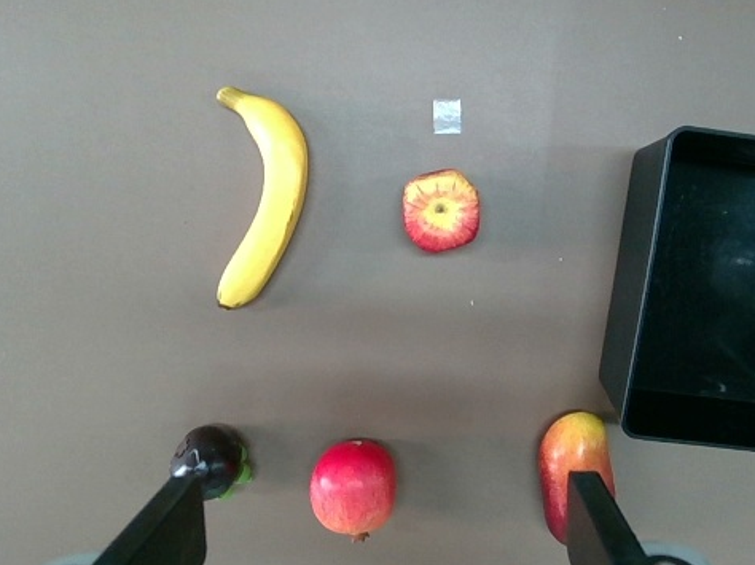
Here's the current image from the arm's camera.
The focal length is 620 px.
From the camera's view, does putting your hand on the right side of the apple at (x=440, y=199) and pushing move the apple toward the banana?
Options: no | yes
yes
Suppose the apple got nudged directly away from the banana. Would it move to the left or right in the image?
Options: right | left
right
